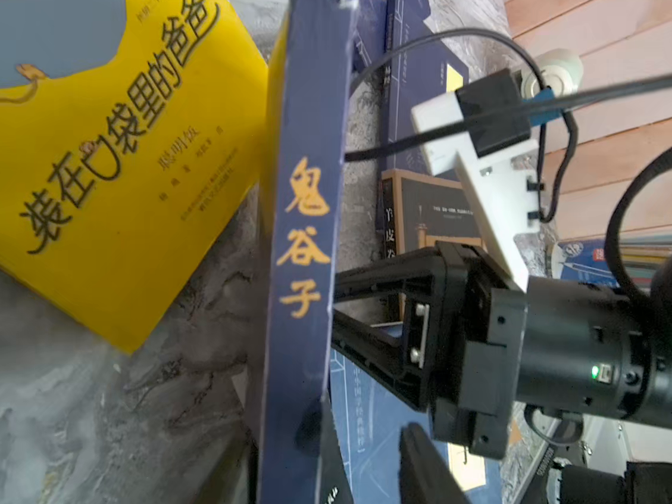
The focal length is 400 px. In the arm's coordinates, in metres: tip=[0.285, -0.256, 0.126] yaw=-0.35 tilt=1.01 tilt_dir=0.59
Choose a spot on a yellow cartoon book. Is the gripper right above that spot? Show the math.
Yellow cartoon book: at (12, 49)
Spot straight below the gripper: (154, 395)
Gap right in the picture ≈ -0.072 m
Gap up in the picture ≈ 0.112 m
Picture right, in the arm's axes = (cos(yaw), sin(yaw)) = (cos(-0.35), sin(-0.35)) = (0.939, -0.343)
Picture up, in the arm's axes = (-sin(yaw), cos(yaw)) = (0.343, 0.939)
Move = gap right × picture right + gap up × picture up = -0.072 × (0.939, -0.343) + 0.112 × (0.343, 0.939) = (-0.029, 0.130) m
New position = tip + move = (0.285, -0.256) + (-0.029, 0.130) = (0.256, -0.126) m
Distance to move = √((-0.029)² + 0.130²) = 0.133 m
Lined up (within 0.02 m)? 0.133 ≥ 0.02, so no
